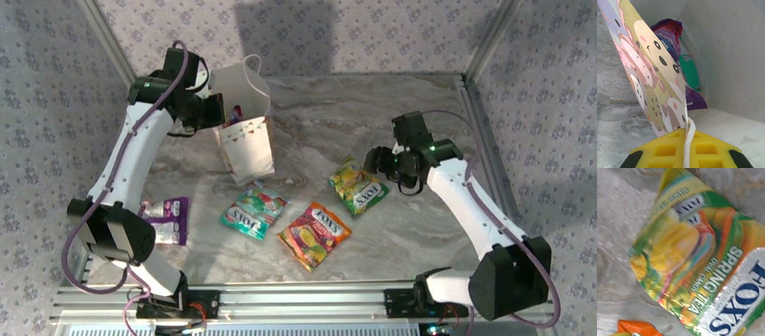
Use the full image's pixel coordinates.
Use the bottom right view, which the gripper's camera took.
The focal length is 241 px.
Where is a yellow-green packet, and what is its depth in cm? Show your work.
Location: (717, 281)
Edges: (671, 312), (738, 210)
Apparent span = sqrt((738 - 671)^2 + (312 - 210)^2) = 122 px
Actual span: about 11.0 cm
Depth = focal length * actual span / apparent span = 241 * 11.0 / 122 = 21.7 cm
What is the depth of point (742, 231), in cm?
20.2
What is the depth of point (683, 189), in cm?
21.2
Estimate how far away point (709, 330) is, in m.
0.21
